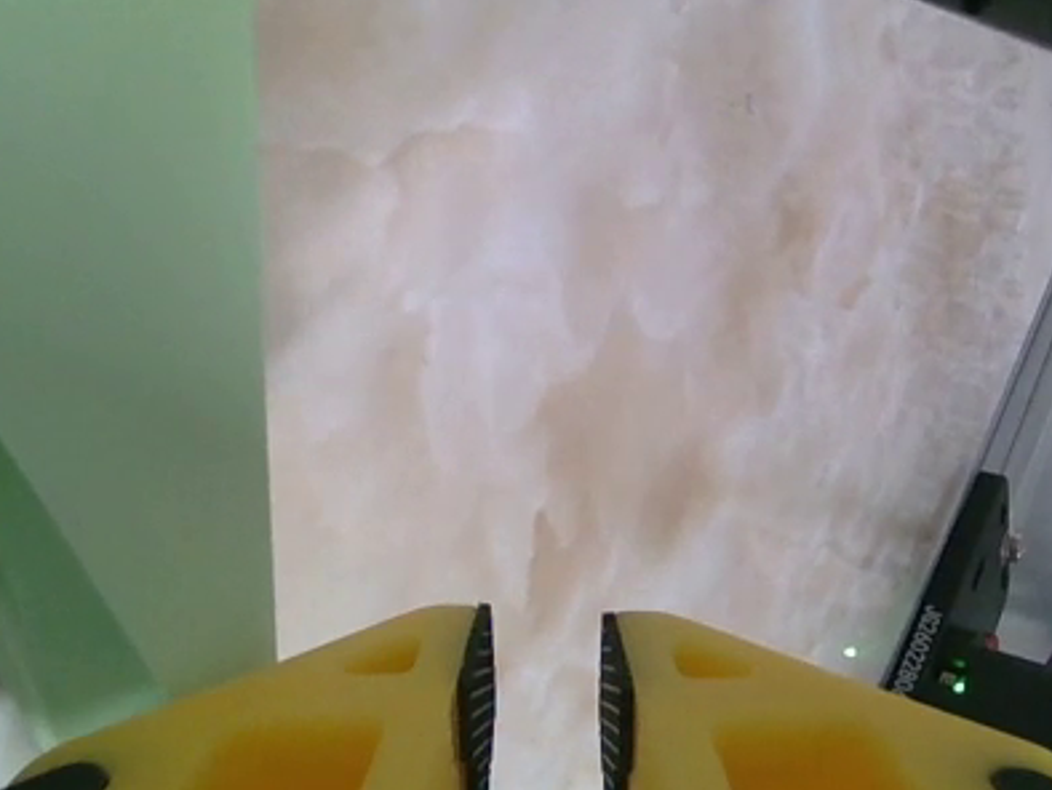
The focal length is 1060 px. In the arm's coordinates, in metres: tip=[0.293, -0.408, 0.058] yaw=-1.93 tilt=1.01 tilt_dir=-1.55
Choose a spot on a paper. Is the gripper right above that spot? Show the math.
Paper: pixel (1, 108)
Spot straight below the gripper: (255, 558)
Offset right in the image ≈ -0.025 m
Offset up in the image ≈ 0.049 m
Image right, in the arm's axes = (cos(yaw), sin(yaw)) = (cos(-1.93), sin(-1.93)) = (-0.352, -0.936)
Image up, in the arm's axes = (-sin(yaw), cos(yaw)) = (0.936, -0.352)
Move = offset right * image right + offset up * image up = -0.025 * (-0.352, -0.936) + 0.049 * (0.936, -0.352) = (0.055, 0.006) m
Goal = tip + move = (0.293, -0.408) + (0.055, 0.006) = (0.348, -0.402) m
Distance to move = sqrt(0.055^2 + 0.006^2) = 0.055 m
Lined up (within 0.02 m)? 0.055 >= 0.02, so no
